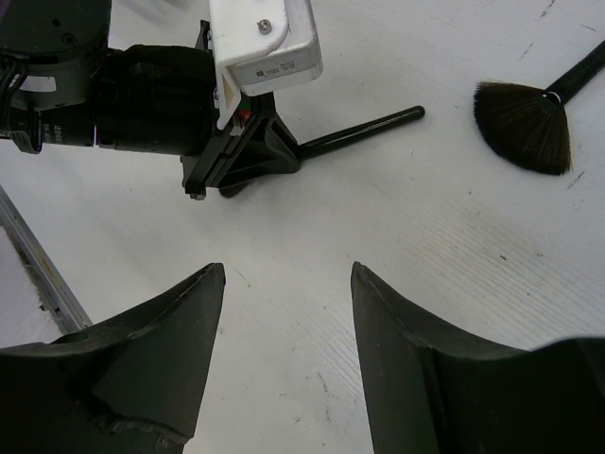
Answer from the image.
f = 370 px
From the lens, the point at (221, 155) is about 23.9 cm away.
The camera sees the point at (203, 112) at a depth of 21.6 cm.
Of the point at (129, 271) and the point at (307, 109), the one with the larger depth is the point at (129, 271).
The point at (68, 117) and the point at (371, 167) sit about 20.9 cm from each other.
Looking through the camera, the point at (101, 216) is about 41.4 cm away.
Of the point at (68, 117) and the point at (371, 167), the one in front from the camera's view is the point at (68, 117).
